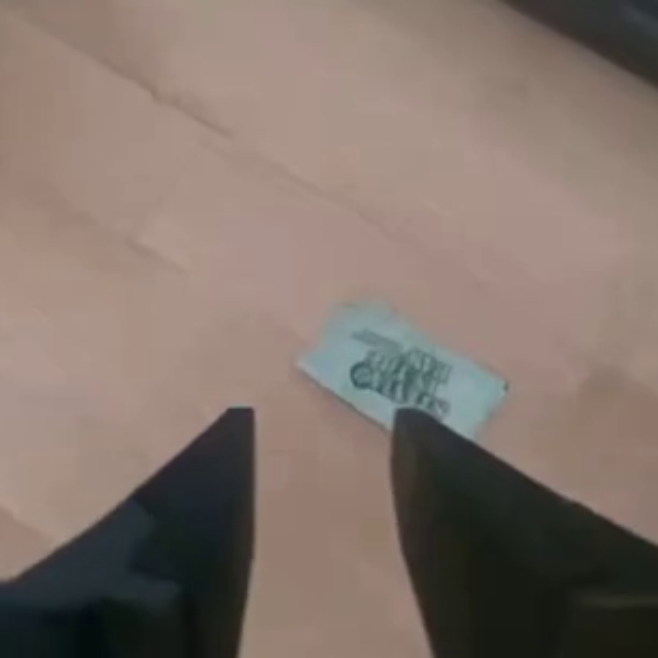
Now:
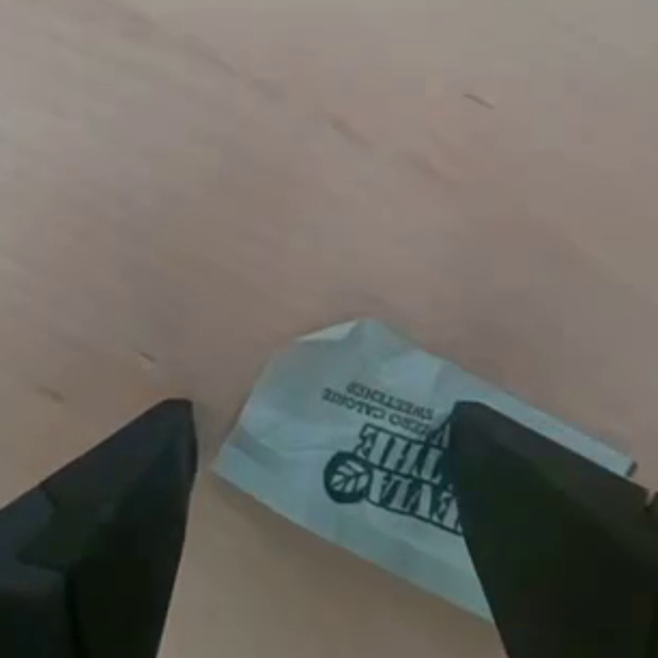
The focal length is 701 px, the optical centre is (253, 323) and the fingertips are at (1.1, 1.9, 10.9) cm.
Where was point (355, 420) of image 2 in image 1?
[365, 347]
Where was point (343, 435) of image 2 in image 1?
[359, 354]
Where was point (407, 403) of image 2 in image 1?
[391, 340]
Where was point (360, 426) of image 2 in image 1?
[367, 350]
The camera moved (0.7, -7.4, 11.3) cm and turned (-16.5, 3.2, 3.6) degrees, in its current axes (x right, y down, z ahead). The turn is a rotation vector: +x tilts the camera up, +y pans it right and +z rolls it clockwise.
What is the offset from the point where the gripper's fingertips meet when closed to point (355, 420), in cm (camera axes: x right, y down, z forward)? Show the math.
In image 1: (365, 347)
Lens distortion: small
Corrected for the turn = (365, 347) rotated by (16.5, -3.2, -3.6) degrees = (323, 136)
Shift in y = 136 - 420 = -284 px
Pixels from centre = 136 - 323 = -187 px
Depth = (focal length × move down - pixels from centre × move ahead) / shift = (701 × (-7.4) - (-187) × 11.3) / (-284) = (-5187.4 - (-2113.1)) / (-284) = -3074.3 / (-284) = 10.8 cm
Right of the camera = (x - centre x) × depth / focal length = (355 - 253) × 10.8 / 701 = 1.6 cm
Down from the camera = (y - centre y) × depth / focal length = (420 - 323) × 10.8 / 701 = 1.5 cm
Offset = (right, down, depth) - fingertips = (1.6, 1.5, 10.8) - (1.1, 1.9, 10.9) = (0.5, -0.4, -0.1) cm
Between the fingers? yes
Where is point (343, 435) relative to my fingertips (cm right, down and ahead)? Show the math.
In image 1: (359, 354)
Lens distortion: small
Corrected for the turn = (359, 354) rotated by (16.5, -3.2, -3.6) degrees = (317, 143)
Shift in y = 143 - 435 = -292 px
Pixels from centre = 143 - 323 = -180 px
Depth = (focal length × move down - pixels from centre × move ahead) / shift = (701 × (-7.4) - (-180) × 11.3) / (-292) = (-5187.4 - (-2034)) / (-292) = -3153.4 / (-292) = 10.8 cm
Right of the camera = (x - centre x) × depth / focal length = (343 - 253) × 10.8 / 701 = 1.4 cm
Down from the camera = (y - centre y) × depth / focal length = (435 - 323) × 10.8 / 701 = 1.7 cm
Offset = (right, down, depth) - fingertips = (1.4, 1.7, 10.8) - (1.1, 1.9, 10.9) = (0.3, -0.2, -0.1) cm
Between the fingers? yes
